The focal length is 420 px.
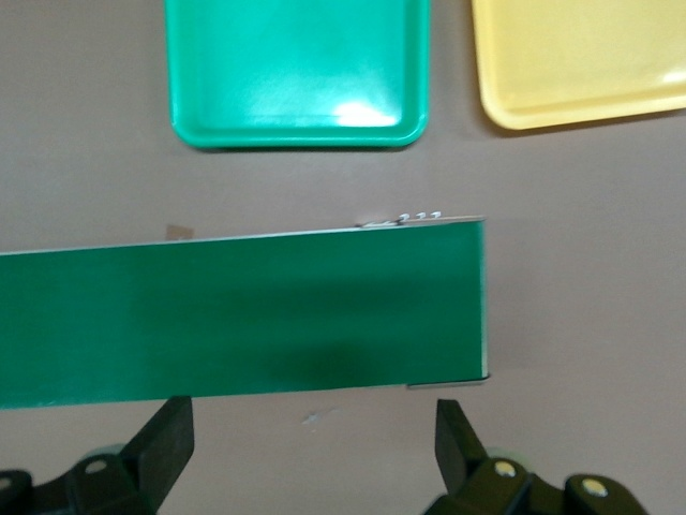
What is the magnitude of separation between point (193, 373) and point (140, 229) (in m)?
0.169

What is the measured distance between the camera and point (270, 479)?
478 mm

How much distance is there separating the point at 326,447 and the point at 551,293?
0.305m

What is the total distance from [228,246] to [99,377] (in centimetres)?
17.8

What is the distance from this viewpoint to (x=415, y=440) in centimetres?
47.1

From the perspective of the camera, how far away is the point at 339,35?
415mm

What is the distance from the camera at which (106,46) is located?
1.370ft

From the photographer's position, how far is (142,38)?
41.6 cm

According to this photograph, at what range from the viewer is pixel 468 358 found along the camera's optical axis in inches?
15.27

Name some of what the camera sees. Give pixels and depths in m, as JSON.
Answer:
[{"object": "belt", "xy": [235, 323], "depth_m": 0.382}]

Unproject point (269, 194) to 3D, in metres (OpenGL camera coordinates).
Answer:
(-0.080, 0.068, -0.437)

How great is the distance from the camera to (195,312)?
382 millimetres

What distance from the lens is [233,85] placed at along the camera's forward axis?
16.59 inches

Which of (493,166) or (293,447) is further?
(293,447)

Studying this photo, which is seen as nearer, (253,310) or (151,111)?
(253,310)

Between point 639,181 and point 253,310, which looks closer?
point 253,310

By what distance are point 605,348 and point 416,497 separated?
27.3cm

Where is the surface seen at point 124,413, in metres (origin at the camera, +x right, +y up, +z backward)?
(-0.251, -0.175, -0.467)
